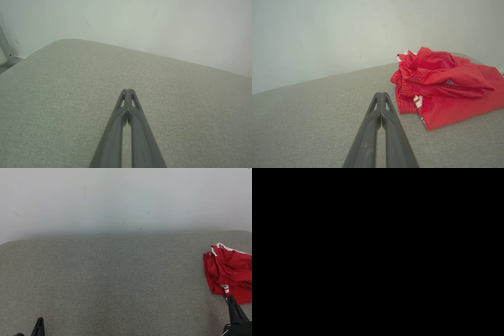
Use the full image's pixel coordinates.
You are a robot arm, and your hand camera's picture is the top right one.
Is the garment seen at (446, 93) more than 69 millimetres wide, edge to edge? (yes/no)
yes
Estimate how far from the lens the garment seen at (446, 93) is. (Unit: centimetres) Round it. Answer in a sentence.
The distance from the camera to the garment seen at (446, 93) is 21 centimetres.
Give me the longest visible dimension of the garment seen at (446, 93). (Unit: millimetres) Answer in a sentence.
Physically, the garment seen at (446, 93) is about 228 millimetres in length.
